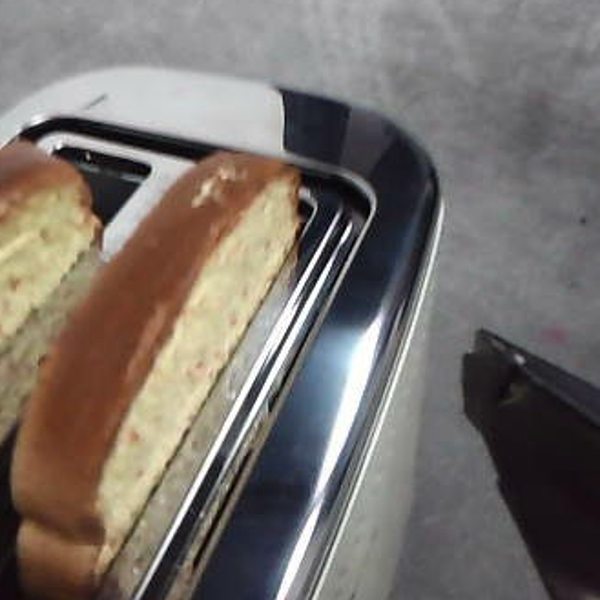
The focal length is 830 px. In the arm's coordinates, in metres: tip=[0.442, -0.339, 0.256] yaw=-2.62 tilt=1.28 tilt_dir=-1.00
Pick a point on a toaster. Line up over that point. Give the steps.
Toaster: pixel (272, 522)
Spot straight below the gripper: (230, 533)
Gap right in the picture: about 0.008 m
Gap up in the picture: about 0.002 m
Picture right, in the arm's axes = (cos(yaw), sin(yaw)) = (cos(-2.62), sin(-2.62)) = (-0.867, -0.498)
Picture up, in the arm's axes = (-sin(yaw), cos(yaw)) = (0.498, -0.867)
Move = gap right * picture right + gap up * picture up = 0.008 * (-0.867, -0.498) + 0.002 * (0.498, -0.867) = (-0.006, -0.006) m
Target = tip + move = (0.442, -0.339) + (-0.006, -0.006) = (0.436, -0.345) m
Length of the move = sqrt((-0.006)^2 + (-0.006)^2) = 0.008 m
Already lined up (within 0.02 m)? 0.008 < 0.02, so yes
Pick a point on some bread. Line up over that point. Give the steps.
Bread: pixel (143, 349)
Spot straight below the gripper: (230, 533)
Gap right in the picture: about -0.010 m
Gap up in the picture: about 0.014 m
Picture right, in the arm's axes = (cos(yaw), sin(yaw)) = (cos(-2.62), sin(-2.62)) = (-0.867, -0.498)
Picture up, in the arm's axes = (-sin(yaw), cos(yaw)) = (0.498, -0.867)
Move = gap right * picture right + gap up * picture up = -0.010 * (-0.867, -0.498) + 0.014 * (0.498, -0.867) = (0.016, -0.007) m
Target = tip + move = (0.442, -0.339) + (0.016, -0.007) = (0.458, -0.346) m
Length of the move = sqrt(0.016^2 + (-0.007)^2) = 0.017 m
Already lined up (within 0.02 m)? 0.017 < 0.02, so yes
